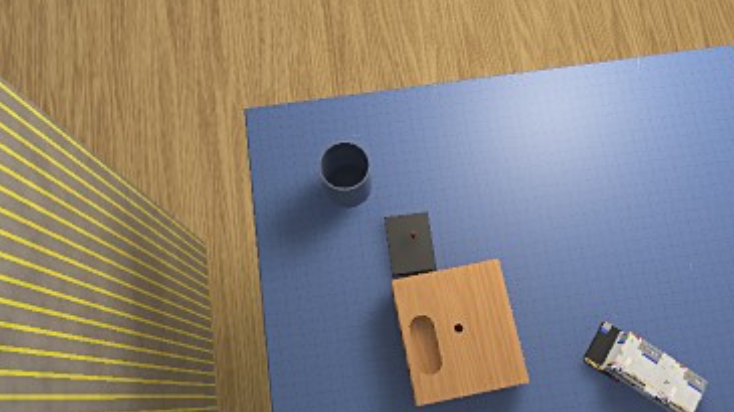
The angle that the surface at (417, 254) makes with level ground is 0°.
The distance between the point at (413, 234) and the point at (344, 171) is 14.9 centimeters.
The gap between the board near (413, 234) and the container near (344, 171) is 4.1 centimeters.
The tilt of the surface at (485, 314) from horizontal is 0°.
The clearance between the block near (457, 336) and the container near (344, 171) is 13.2 centimeters.
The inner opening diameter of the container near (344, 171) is 6.7 centimeters.
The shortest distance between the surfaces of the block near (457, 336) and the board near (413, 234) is 1.1 centimeters.
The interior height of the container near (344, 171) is 9.4 centimeters.
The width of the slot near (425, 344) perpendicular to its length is 3.4 centimeters.
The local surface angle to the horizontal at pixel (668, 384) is 9°.
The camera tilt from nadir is 15°.
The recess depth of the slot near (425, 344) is 1.8 centimeters.
